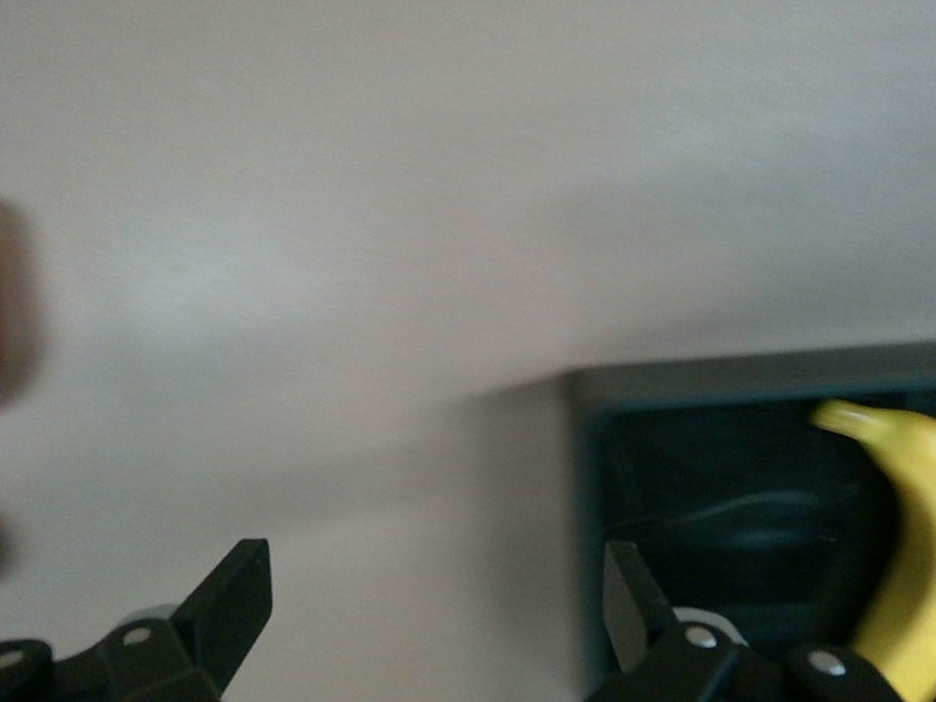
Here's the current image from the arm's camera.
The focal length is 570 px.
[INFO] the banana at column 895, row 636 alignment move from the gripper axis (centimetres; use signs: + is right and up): [24.5, -10.6]
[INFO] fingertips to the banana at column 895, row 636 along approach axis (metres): 0.141
